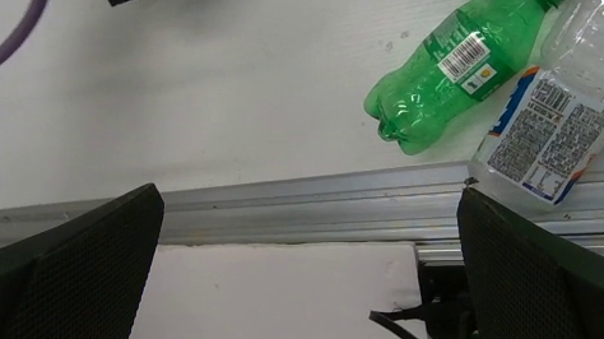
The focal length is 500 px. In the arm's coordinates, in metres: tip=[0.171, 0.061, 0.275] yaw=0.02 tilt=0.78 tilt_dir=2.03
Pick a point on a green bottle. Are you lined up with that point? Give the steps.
Green bottle: pixel (483, 43)
Spot straight below the gripper: (443, 106)
Gap right in the picture ≈ 0.026 m
Gap up in the picture ≈ 0.042 m
Picture right, in the arm's axes = (cos(yaw), sin(yaw)) = (cos(0.02), sin(0.02)) = (1.000, 0.020)
Picture up, in the arm's axes = (-sin(yaw), cos(yaw)) = (-0.020, 1.000)
Move = gap right × picture right + gap up × picture up = 0.026 × (1.000, 0.020) + 0.042 × (-0.020, 1.000) = (0.025, 0.043) m
Goal = tip + move = (0.171, 0.061) + (0.025, 0.043) = (0.196, 0.104) m
Distance to move = √(0.025² + 0.043²) = 0.050 m
Lined up (within 0.02 m)? 0.050 ≥ 0.02, so no
